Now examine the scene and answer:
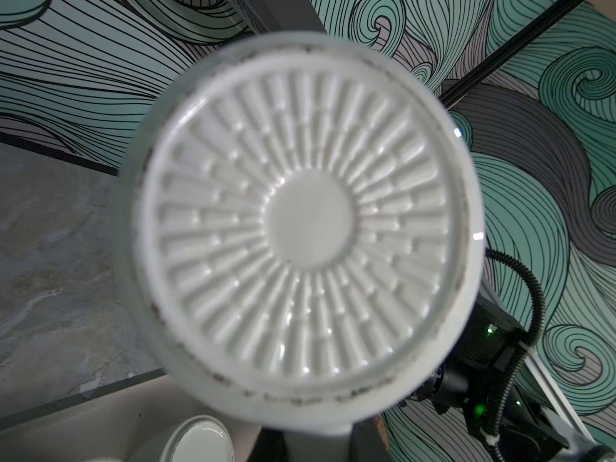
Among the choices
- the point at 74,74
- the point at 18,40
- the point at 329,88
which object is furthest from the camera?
the point at 74,74

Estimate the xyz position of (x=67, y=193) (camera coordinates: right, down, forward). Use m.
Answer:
(-0.339, -0.050, 0.380)

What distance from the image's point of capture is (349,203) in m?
0.07

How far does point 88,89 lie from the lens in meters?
0.39

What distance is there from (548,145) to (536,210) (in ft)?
0.50

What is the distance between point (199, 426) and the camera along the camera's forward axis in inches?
10.40

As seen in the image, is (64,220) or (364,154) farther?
(64,220)

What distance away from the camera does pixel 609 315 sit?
51.6 cm

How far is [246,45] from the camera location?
6.3cm

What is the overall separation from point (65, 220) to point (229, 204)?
421 millimetres

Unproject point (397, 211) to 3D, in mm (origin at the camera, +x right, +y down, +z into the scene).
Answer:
(24, -5, 69)

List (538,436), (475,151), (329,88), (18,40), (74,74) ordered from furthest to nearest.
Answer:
(475,151)
(74,74)
(18,40)
(538,436)
(329,88)

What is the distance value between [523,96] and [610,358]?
59.3cm

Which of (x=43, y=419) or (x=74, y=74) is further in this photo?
(x=74, y=74)

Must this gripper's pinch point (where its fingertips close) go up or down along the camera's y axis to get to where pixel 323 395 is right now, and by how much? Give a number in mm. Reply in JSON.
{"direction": "up", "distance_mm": 19}

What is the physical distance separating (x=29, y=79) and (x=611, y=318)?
3.498ft

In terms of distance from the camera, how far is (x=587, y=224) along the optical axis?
1.823ft

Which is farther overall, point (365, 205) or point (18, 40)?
point (18, 40)

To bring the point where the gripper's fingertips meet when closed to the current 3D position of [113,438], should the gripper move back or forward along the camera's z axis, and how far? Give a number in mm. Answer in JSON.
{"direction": "forward", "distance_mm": 179}

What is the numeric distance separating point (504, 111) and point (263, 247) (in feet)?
2.80

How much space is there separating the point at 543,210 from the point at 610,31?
414 mm

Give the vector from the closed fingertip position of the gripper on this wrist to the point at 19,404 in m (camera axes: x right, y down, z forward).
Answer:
(-0.264, 0.094, 0.147)

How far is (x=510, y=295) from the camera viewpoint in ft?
1.98

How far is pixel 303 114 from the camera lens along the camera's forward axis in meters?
0.07

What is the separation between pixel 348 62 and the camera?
0.07 meters

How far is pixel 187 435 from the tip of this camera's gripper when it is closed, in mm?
240

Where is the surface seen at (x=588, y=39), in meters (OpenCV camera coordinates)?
(0.672, -0.428, 0.608)
